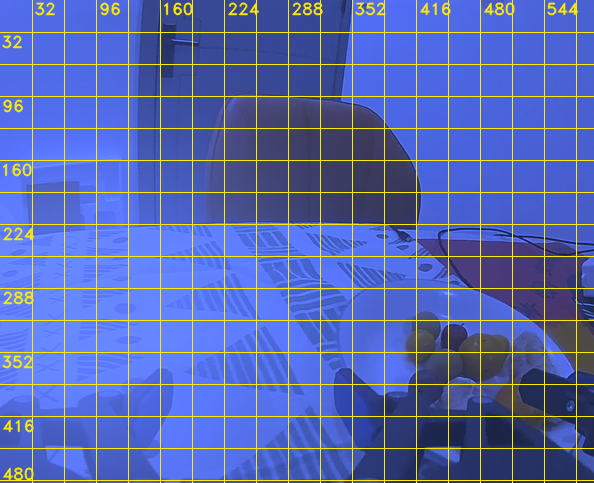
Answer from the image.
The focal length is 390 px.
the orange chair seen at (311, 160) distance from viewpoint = 79.4 cm.
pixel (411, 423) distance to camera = 8.1 cm.
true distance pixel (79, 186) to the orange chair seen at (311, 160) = 113.2 cm.
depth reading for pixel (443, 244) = 55.2 cm.
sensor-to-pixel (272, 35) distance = 149.3 cm.
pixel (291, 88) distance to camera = 162.6 cm.
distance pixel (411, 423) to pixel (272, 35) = 169.5 cm.
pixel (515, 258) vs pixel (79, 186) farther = Pixel (79, 186).
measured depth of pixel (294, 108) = 77.6 cm.
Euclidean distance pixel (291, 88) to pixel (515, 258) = 133.1 cm.
